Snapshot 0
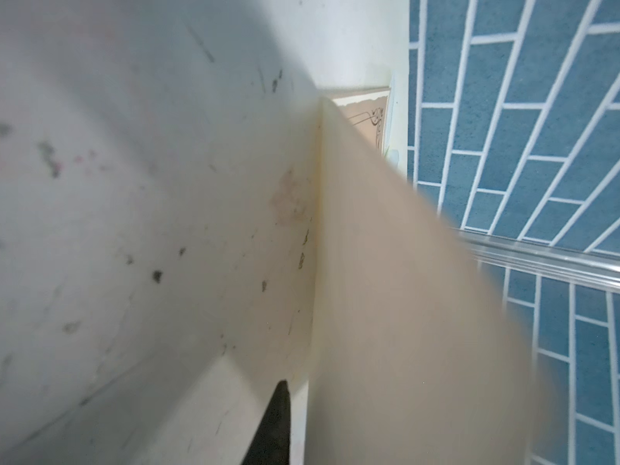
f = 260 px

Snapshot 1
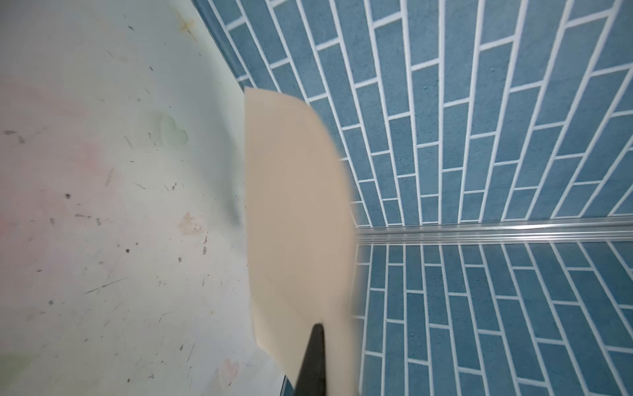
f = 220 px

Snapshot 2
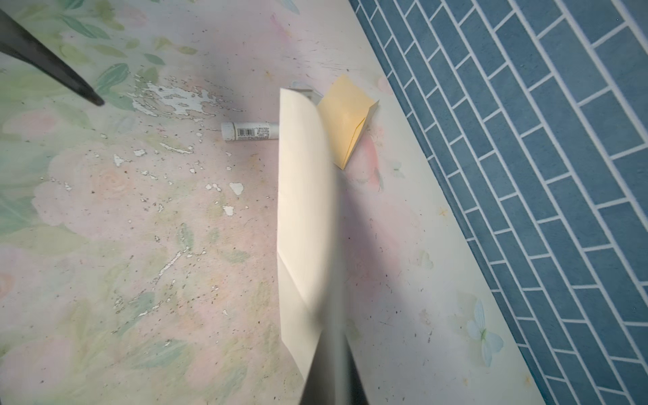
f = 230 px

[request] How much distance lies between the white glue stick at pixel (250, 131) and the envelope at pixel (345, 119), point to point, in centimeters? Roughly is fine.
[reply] 22
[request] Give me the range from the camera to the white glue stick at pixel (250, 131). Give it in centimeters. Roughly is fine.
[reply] 36
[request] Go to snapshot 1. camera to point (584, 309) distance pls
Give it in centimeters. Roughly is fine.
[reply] 37
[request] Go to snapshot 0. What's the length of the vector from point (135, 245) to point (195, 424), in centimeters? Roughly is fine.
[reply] 7
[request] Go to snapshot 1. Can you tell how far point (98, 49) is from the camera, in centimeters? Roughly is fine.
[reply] 20
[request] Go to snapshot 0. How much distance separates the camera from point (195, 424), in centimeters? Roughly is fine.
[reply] 9
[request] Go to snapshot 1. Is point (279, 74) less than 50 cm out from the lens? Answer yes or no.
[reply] yes
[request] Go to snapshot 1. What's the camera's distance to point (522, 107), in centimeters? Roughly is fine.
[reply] 32
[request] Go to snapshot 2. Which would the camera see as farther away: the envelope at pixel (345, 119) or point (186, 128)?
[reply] envelope at pixel (345, 119)
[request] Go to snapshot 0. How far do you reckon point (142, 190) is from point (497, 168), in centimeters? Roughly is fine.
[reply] 40
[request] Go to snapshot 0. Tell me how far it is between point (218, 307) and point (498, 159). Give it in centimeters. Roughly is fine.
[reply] 37
